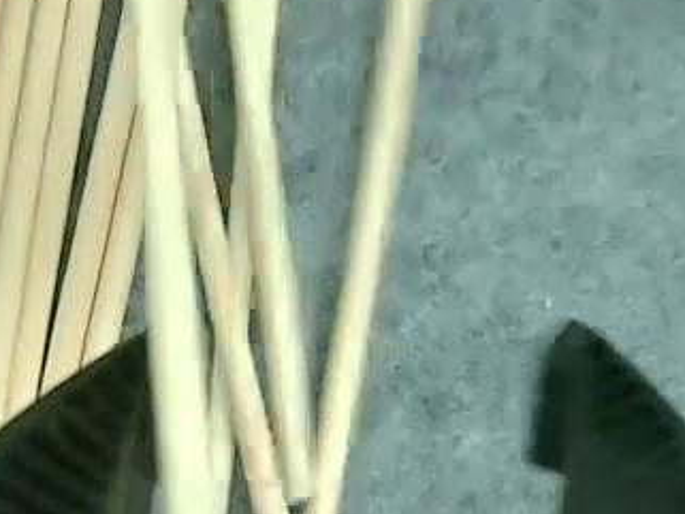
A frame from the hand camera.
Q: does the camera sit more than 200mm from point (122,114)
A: no
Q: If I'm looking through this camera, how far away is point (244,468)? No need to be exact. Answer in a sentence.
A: That's 170mm.
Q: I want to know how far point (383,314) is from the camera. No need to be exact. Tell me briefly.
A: Somewhere near 179mm.
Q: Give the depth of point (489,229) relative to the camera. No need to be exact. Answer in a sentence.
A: The depth is 184mm.
